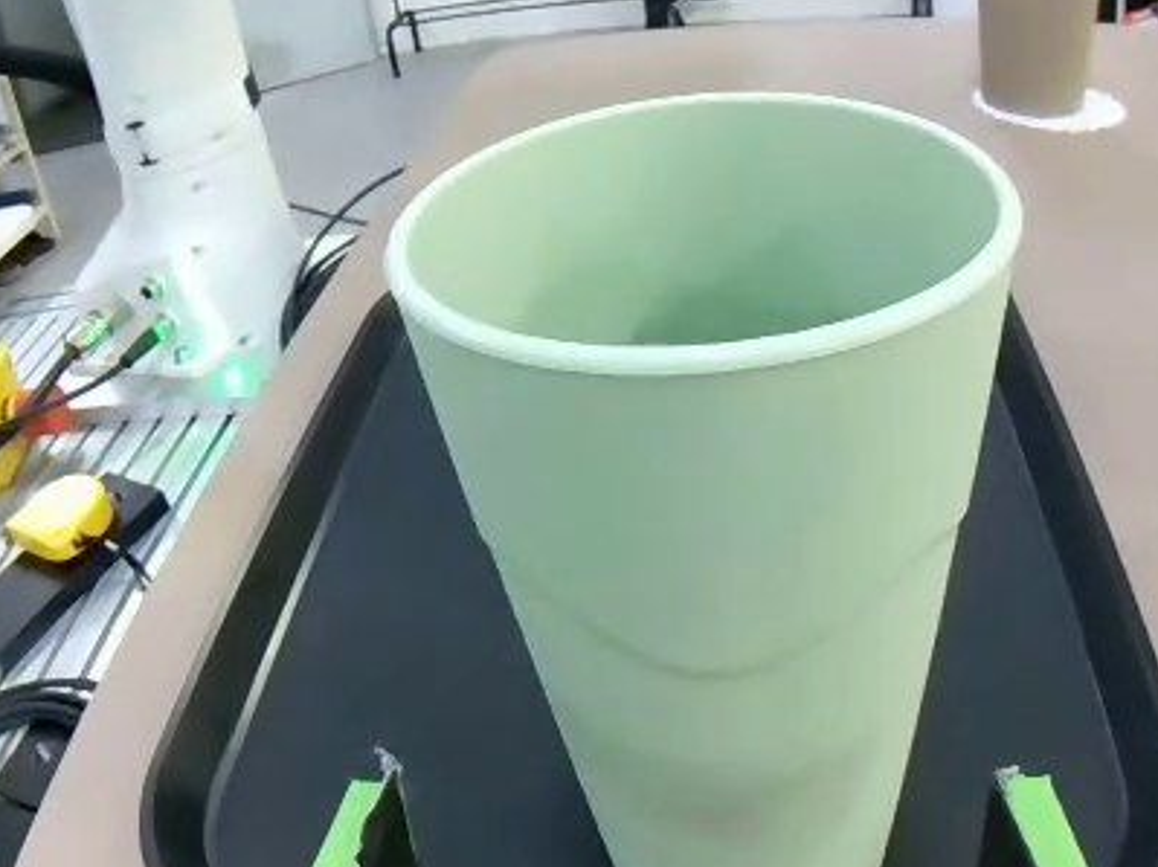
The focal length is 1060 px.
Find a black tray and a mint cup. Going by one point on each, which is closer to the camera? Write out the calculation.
Black tray: pixel (367, 633), depth ≈ 30.0 cm
Mint cup: pixel (767, 372), depth ≈ 10.7 cm
Comparison: 10.7 < 30.0
Answer: mint cup
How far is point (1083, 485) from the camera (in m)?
0.296
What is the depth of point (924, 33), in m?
0.726
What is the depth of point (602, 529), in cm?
12.7
